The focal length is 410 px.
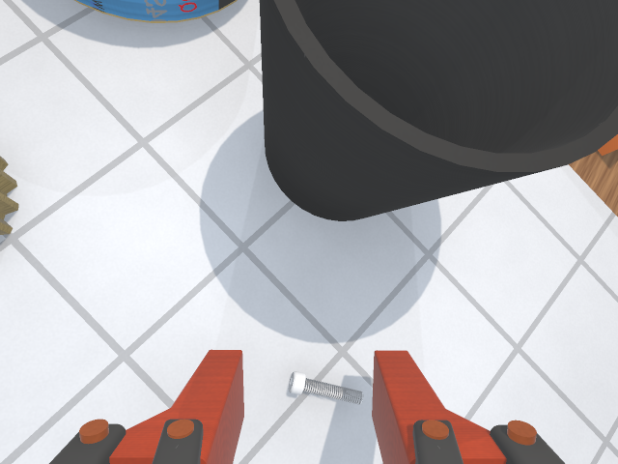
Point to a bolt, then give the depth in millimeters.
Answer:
(323, 389), 121 millimeters

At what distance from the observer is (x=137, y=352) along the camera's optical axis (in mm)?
116

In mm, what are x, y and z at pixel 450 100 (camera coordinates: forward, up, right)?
(122, 39, 42)

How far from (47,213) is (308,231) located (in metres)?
0.076

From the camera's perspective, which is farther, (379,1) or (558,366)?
(558,366)

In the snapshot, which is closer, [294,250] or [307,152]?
[307,152]

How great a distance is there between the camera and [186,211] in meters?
0.127

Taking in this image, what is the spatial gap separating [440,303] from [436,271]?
0.035ft

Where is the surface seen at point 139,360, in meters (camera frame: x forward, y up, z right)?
(0.116, -0.036, -0.047)

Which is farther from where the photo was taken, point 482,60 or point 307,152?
point 482,60

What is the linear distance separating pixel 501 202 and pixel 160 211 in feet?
0.394

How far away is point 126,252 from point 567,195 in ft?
0.527

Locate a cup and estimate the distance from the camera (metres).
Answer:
(435, 86), 0.126 metres

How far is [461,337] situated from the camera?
139mm

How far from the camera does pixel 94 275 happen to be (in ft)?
0.385

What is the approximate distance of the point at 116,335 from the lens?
115 mm

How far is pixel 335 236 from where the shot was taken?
0.136 m

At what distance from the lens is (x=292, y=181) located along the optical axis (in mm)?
115

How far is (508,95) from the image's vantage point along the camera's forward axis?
0.336 ft
